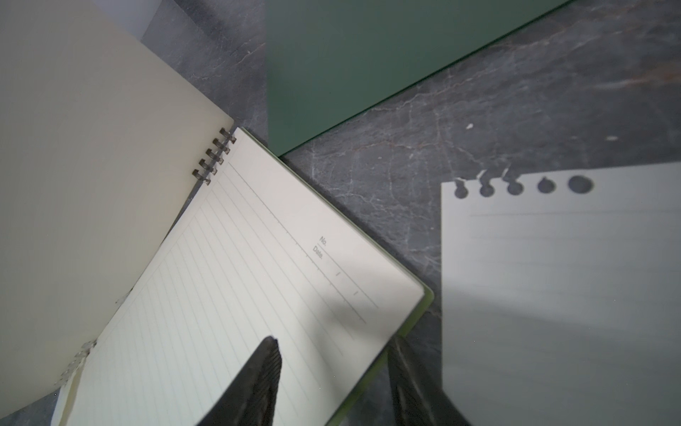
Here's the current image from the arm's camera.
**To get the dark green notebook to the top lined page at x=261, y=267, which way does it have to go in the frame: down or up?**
down

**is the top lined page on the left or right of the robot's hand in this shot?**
left

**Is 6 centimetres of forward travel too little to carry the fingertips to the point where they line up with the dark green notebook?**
yes

